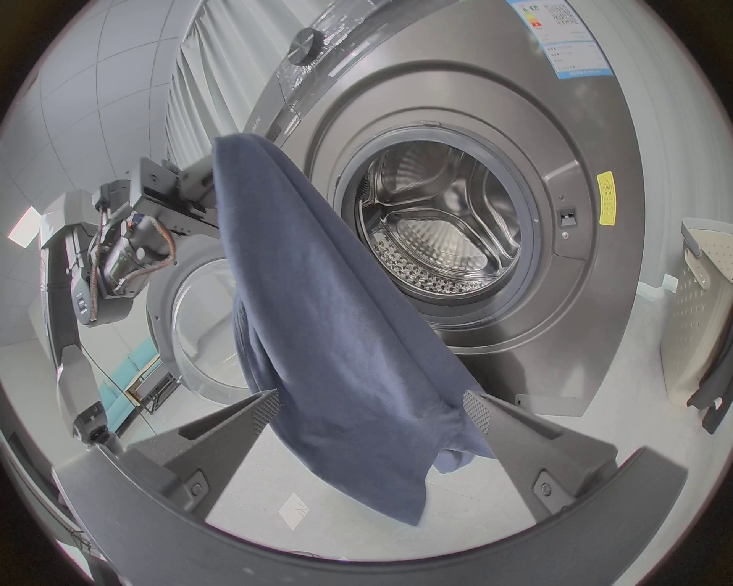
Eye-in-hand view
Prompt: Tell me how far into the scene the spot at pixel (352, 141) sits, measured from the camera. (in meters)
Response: Looks like 0.238 meters.

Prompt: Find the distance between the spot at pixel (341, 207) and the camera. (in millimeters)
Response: About 317 millimeters.

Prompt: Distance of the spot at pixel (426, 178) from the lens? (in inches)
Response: Close to 18.5 inches.

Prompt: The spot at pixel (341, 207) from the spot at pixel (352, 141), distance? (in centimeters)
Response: Around 10.8 centimeters, point to point.

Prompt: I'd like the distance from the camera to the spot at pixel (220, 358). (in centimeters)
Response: The depth is 36.1 centimeters.

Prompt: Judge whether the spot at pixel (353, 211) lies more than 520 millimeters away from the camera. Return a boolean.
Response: False

